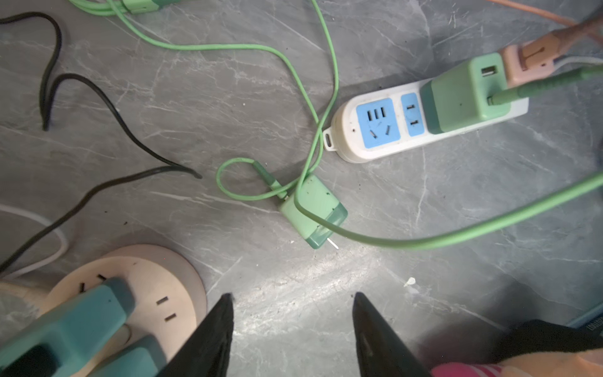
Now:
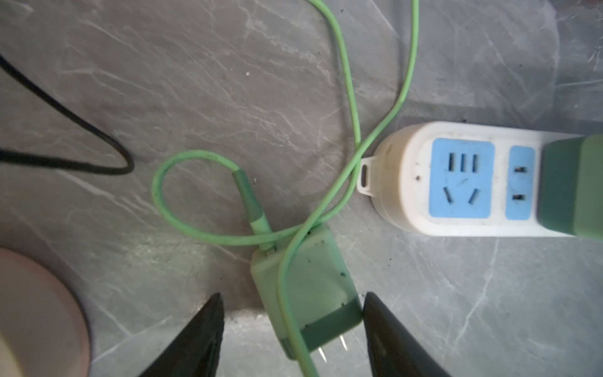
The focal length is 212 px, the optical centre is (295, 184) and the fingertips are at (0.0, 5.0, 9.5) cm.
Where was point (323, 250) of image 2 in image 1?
[313, 184]
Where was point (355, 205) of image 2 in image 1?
[329, 159]
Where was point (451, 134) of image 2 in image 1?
[364, 100]
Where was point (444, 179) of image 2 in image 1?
[368, 126]
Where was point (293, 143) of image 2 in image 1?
[281, 135]
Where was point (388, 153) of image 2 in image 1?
[336, 122]
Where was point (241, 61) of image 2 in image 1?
[238, 98]
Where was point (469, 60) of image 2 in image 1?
[372, 50]
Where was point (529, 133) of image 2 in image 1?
[410, 85]
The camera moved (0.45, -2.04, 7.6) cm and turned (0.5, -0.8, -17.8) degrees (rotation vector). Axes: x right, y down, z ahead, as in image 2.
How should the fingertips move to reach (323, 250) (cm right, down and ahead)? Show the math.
Match in image 1: (313, 184)
Lens distortion: small
Corrected for the turn = (313, 184) rotated by (-0.5, 0.8, 17.8) degrees = (315, 192)
Shift in y = 192 - 250 = -58 px
Pixels from centre = 192 - 184 = 8 px
Depth = (focal length · move down - pixels from centre · move ahead) / shift = (212 · (-2.04) - 8 · 7.6) / (-58) = (-432.48 - 60.8) / (-58) = -493.28 / (-58) = 8.5 cm
Right of the camera = (x - centre x) · depth / focal length = (323 - 295) · 8.5 / 212 = 1.1 cm
Down from the camera = (y - centre y) · depth / focal length = (250 - 184) · 8.5 / 212 = 2.6 cm
Offset = (right, down, depth) - fingertips = (1.1, 2.6, 8.5) - (0.0, 5.0, 9.5) = (1.1, -2.4, -1.0) cm
Between the fingers? no
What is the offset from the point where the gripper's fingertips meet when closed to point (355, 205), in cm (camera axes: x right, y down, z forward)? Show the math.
Match in image 1: (329, 159)
Lens distortion: small, but non-square pixels can throw off triangulation
Estimated depth ≈ 12.3 cm
Right of the camera = (x - centre x) · depth / focal length = (355 - 295) · 12.3 / 212 = 3.5 cm
Down from the camera = (y - centre y) · depth / focal length = (205 - 184) · 12.3 / 212 = 1.2 cm
Offset = (right, down, depth) - fingertips = (3.5, 1.2, 12.3) - (0.0, 5.0, 9.5) = (3.5, -3.8, 2.8) cm
Between the fingers? no
